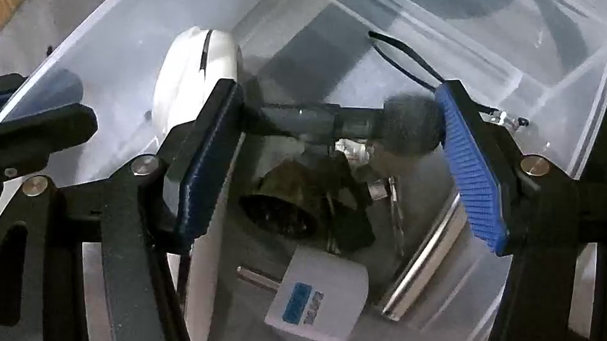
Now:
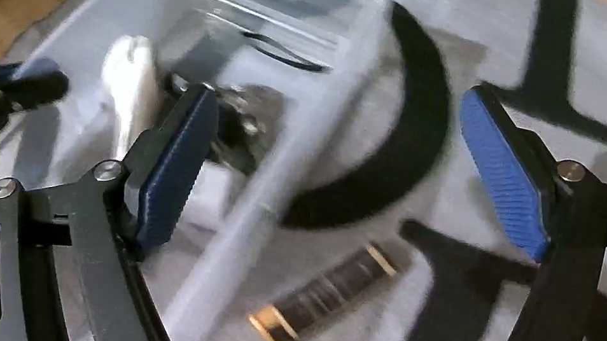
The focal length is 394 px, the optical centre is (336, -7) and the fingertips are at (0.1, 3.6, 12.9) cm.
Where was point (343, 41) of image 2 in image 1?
[512, 67]
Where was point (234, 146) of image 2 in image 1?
[346, 214]
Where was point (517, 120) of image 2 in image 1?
out of view
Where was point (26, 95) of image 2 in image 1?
[24, 148]
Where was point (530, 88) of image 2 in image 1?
out of view
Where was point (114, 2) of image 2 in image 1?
out of view
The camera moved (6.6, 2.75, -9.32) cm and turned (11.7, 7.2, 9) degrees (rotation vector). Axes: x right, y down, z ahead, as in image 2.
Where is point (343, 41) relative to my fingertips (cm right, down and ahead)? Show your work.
Match in image 1: (512, 67)
Lens distortion: too large to triangulate
Depth ≈ 26.4 cm
Right of the camera = (x - centre x) × depth / focal length = (343 - 336) × 26.4 / 394 = 0.5 cm
Down from the camera = (y - centre y) × depth / focal length = (41 - (-7)) × 26.4 / 394 = 3.2 cm
Offset = (right, down, depth) - fingertips = (0.5, 3.2, 26.4) - (0.1, 3.6, 12.9) = (0.4, -0.4, 13.5) cm
Between the fingers? no
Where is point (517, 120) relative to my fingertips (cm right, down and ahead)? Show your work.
Match in image 1: out of view, so can't triangulate
Depth ≈ 23.6 cm
Right of the camera ≈ 12.2 cm
Down from the camera ≈ 8.6 cm
Offset = (right, down, depth) - fingertips = (12.2, 8.6, 23.6) - (0.1, 3.6, 12.9) = (12.1, 5.0, 10.7) cm
Between the fingers? no
